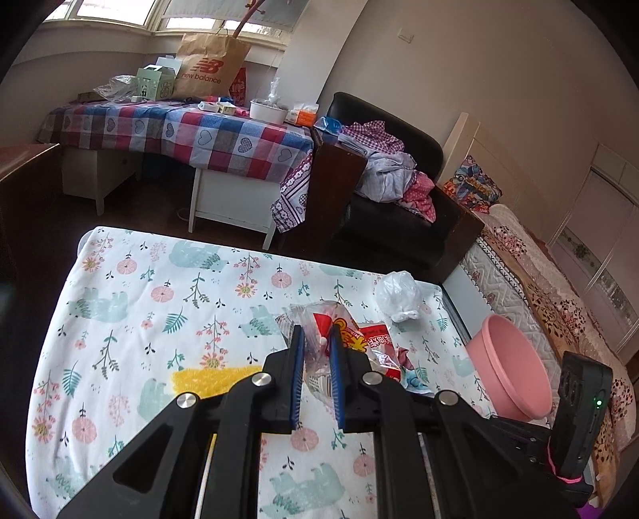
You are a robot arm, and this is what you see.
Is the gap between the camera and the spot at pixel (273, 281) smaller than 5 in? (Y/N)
N
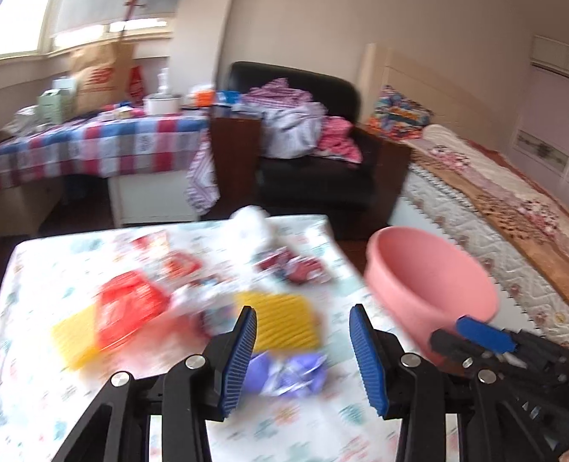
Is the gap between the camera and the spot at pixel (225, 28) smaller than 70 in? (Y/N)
Y
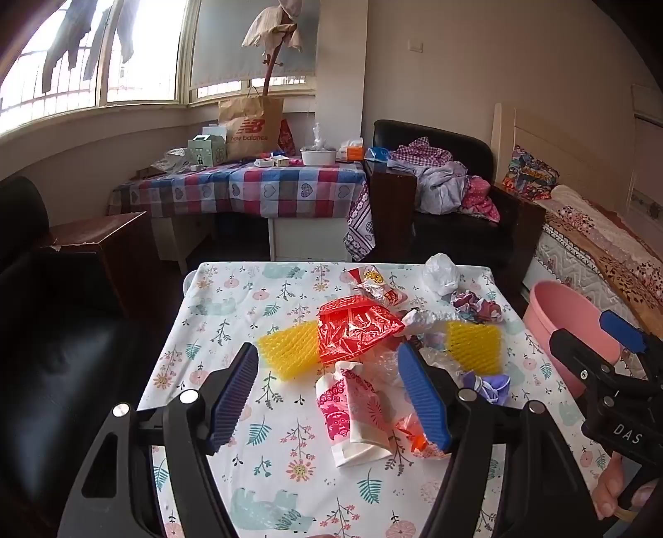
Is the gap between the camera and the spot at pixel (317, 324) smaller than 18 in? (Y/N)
Y
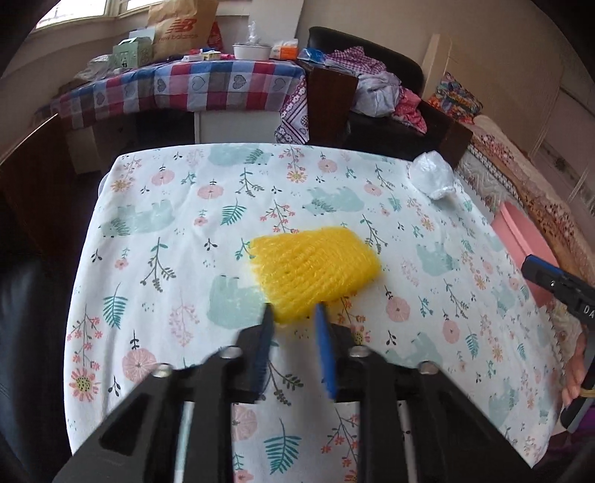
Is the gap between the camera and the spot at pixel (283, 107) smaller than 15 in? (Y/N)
N
